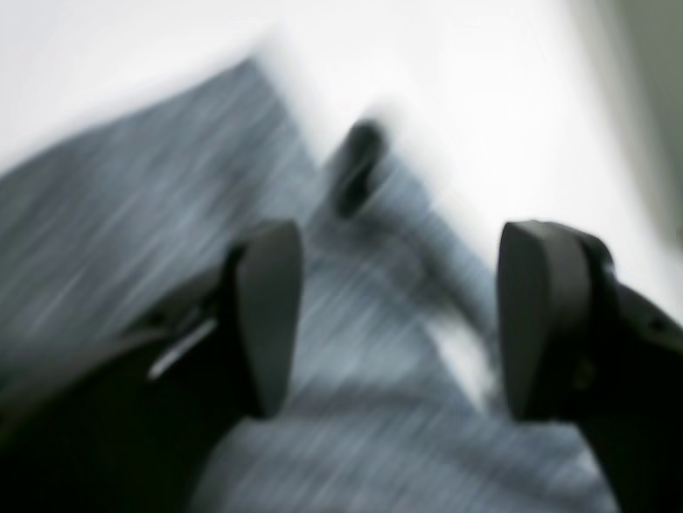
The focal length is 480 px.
measured depth of the spot at (x=416, y=122) ... 27 cm
measured depth of the spot at (x=322, y=247) ... 21 cm
measured depth of the spot at (x=611, y=38) ... 47 cm
